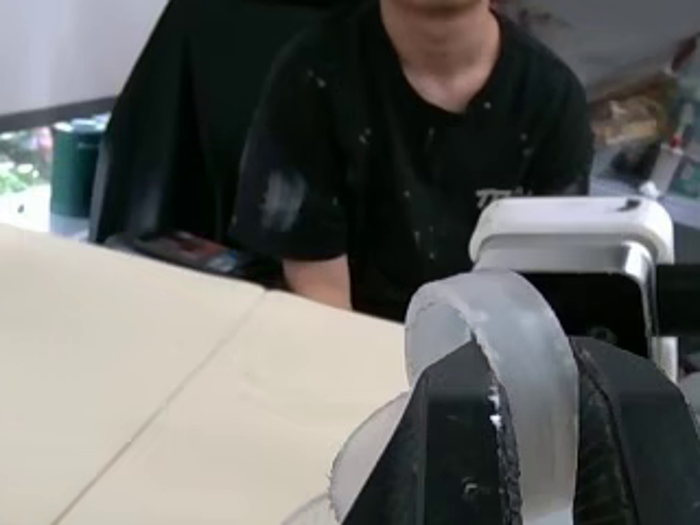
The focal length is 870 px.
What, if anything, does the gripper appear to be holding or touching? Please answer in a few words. It cannot be determined with certainty; possibly a translucent, curved band.
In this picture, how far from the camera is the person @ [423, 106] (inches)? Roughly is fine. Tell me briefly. The camera depth at the person @ [423, 106] is 39 inches.
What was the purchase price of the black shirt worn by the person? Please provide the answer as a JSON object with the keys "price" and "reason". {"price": null, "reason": "The purchase price of the shirt cannot be determined from the photo."}
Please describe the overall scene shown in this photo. A person in a black short-sleeved shirt with pale marks is positioned behind a pale cream table, with the upper part of the face out of view. In the foreground at the lower right are black gripper parts with a translucent, curved band, next to a white and silver device. The background includes a dark draped shape, a green object at the left and assorted clutter at the right.
